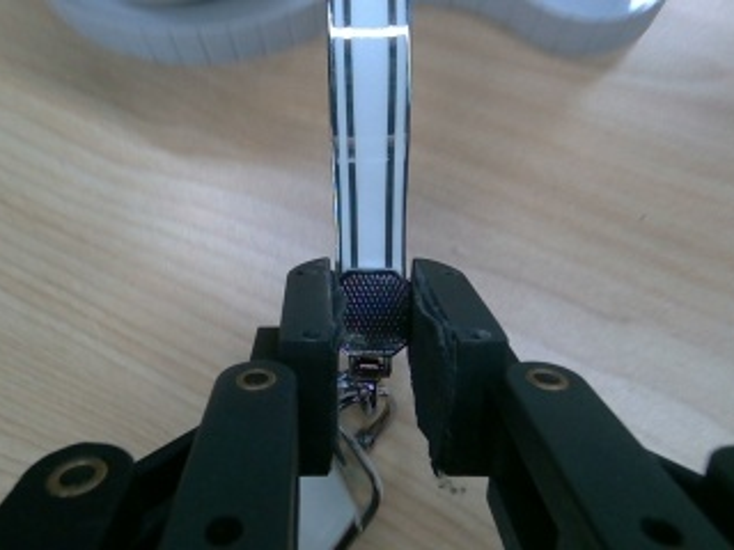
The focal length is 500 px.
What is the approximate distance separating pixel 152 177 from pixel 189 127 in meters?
0.022

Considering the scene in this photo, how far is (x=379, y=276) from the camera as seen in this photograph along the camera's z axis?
0.099 meters

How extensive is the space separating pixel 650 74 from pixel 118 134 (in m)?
0.181

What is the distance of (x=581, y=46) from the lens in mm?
171

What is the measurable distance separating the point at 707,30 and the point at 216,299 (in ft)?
0.613

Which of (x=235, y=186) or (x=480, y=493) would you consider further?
(x=235, y=186)

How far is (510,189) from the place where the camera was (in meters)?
0.160

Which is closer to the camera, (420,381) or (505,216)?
(420,381)

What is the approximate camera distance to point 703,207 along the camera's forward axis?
0.520ft

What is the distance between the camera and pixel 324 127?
0.548 ft

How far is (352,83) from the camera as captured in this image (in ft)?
0.297

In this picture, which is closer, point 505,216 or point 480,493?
point 480,493

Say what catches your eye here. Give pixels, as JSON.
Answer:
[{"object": "small metal clasp", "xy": [365, 397]}]

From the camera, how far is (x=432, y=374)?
8.6 centimetres

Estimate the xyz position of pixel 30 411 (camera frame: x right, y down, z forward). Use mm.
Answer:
(-99, 40, 140)

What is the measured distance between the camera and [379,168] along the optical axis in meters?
0.094

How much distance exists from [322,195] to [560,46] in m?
0.096

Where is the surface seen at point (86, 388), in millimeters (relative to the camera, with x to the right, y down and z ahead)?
(-83, 34, 142)
